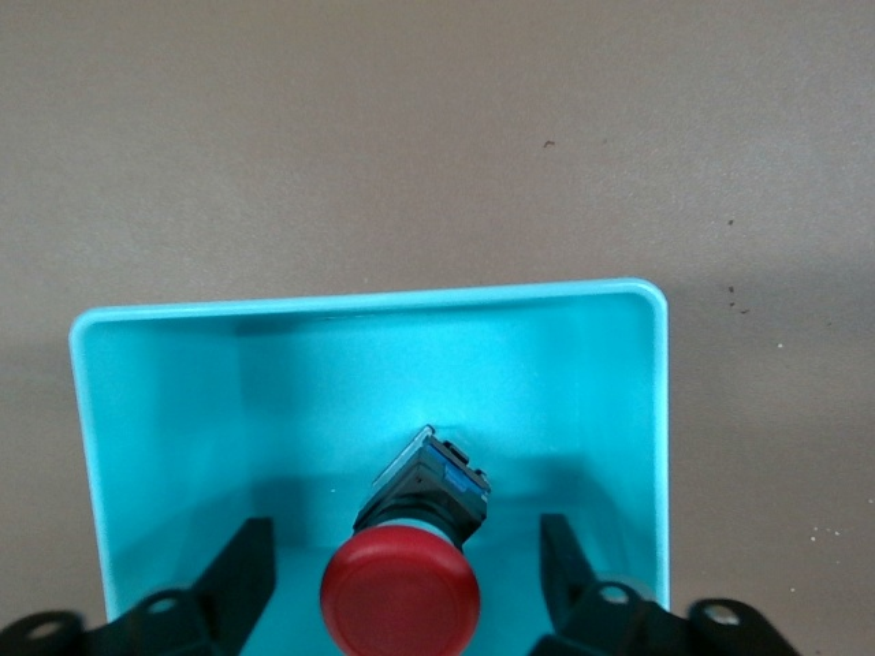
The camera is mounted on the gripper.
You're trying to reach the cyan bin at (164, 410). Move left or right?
The cyan bin at (164, 410)? left.
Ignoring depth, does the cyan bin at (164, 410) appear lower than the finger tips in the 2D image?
No.
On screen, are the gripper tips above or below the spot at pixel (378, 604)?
In the photo, the gripper tips are above the spot at pixel (378, 604).
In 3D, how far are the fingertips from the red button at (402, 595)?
My estimate: 4.6 centimetres.
